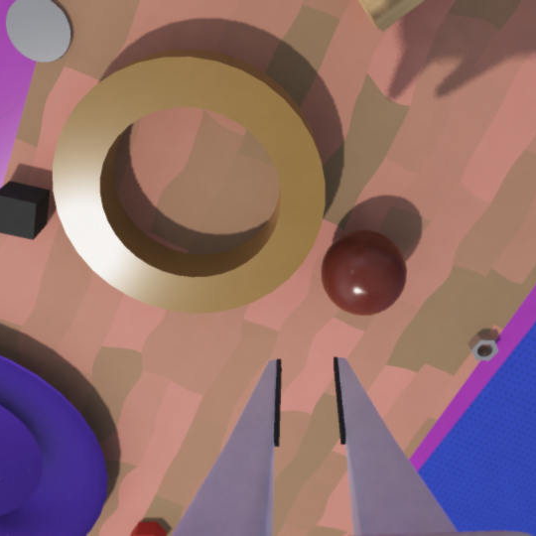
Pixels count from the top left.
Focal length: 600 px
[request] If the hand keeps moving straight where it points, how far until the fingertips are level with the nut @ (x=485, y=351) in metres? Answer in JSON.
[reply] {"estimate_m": 0.117}
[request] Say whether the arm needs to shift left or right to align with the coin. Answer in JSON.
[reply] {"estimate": "left"}
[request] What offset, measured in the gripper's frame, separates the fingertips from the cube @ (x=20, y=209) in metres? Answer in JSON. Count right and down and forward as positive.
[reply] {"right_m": -0.122, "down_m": -0.012, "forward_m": 0.097}
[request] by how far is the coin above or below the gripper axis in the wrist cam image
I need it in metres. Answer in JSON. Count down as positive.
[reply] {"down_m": -0.083}
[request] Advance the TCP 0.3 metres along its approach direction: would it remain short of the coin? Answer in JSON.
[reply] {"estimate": false}
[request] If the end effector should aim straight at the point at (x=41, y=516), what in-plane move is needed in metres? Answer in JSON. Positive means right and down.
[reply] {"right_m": -0.155, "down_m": 0.185}
